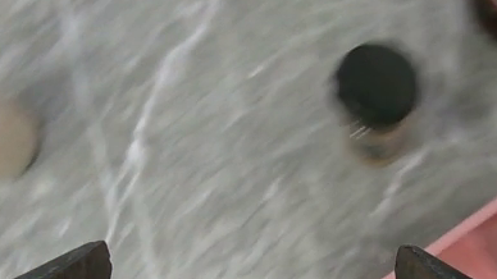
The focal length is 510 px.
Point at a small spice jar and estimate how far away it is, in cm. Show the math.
Location: (375, 79)
Edge pixels: (337, 104), (416, 104)
Size in the image = 416 - 337 = 79 px
Physical size ≈ 3.6 cm
Depth = focal length · physical size / size in the image = 510 · 3.6 / 79 = 23.2 cm
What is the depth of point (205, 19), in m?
0.365
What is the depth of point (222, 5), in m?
0.364
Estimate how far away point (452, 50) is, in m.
0.329
